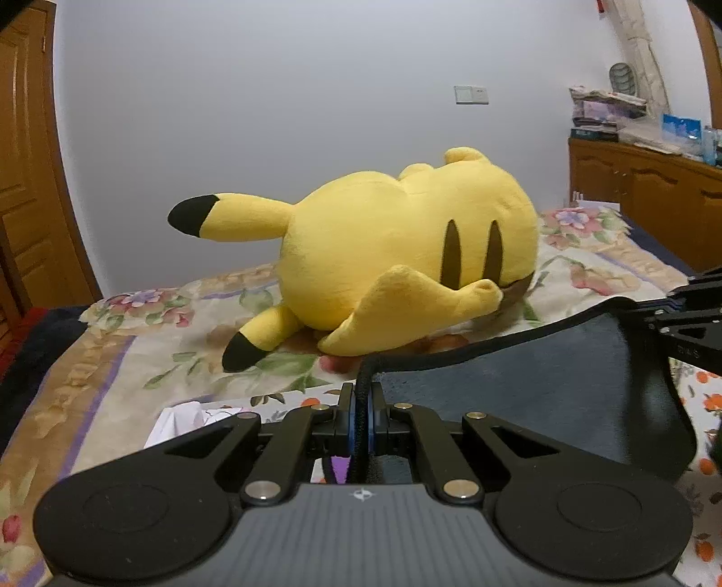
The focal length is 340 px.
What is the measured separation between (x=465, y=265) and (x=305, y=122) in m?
1.173

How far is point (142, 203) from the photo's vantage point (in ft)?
4.125

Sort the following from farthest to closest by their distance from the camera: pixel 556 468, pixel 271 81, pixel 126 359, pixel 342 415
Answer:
pixel 271 81 > pixel 126 359 > pixel 342 415 > pixel 556 468

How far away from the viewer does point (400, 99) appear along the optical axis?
125.7 centimetres

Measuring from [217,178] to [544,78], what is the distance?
67.21 inches

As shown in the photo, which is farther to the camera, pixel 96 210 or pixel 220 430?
pixel 96 210

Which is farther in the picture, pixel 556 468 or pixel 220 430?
pixel 220 430

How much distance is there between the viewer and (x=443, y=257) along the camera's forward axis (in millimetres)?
426

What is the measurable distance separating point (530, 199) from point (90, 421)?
75.63 inches

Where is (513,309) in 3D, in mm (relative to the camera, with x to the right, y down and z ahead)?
(236, -4, 497)

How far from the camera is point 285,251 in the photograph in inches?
16.44

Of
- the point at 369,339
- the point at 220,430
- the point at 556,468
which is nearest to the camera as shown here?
the point at 556,468

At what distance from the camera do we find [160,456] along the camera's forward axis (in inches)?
2.54

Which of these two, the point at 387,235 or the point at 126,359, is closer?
the point at 387,235

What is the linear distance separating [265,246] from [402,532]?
5.045 ft

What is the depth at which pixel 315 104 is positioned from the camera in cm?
121.7

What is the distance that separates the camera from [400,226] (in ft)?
1.345

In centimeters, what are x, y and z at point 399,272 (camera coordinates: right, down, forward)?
(3.5, -3.9, 32.8)

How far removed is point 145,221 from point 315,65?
3.429 ft

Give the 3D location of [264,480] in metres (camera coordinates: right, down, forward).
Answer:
(-0.021, 0.035, 0.061)

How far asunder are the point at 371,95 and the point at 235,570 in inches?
60.86

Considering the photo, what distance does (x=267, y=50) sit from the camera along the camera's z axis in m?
1.058

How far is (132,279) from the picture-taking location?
55.60 inches
